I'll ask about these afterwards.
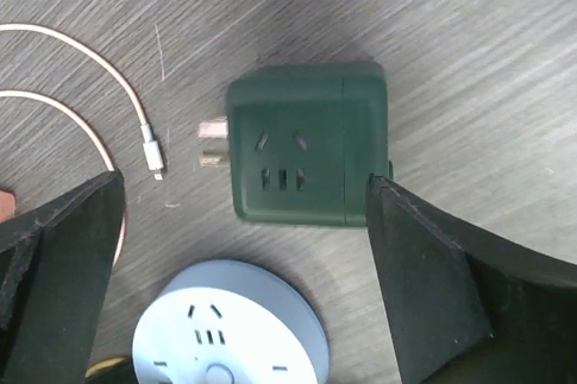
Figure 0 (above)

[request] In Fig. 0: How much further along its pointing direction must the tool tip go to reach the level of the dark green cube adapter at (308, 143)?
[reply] 1.8 cm
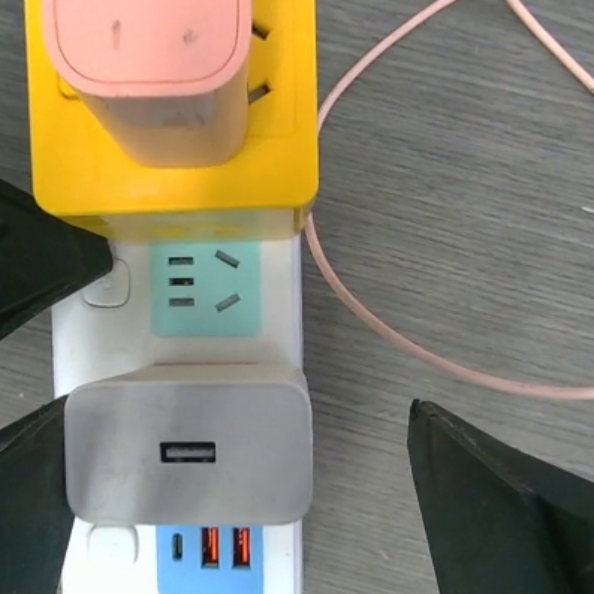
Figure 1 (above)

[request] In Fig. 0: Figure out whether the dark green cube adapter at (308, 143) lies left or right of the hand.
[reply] Right
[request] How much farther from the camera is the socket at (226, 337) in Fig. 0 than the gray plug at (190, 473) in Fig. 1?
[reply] 9.9 cm
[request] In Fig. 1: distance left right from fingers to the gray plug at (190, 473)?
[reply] 1.1 cm left
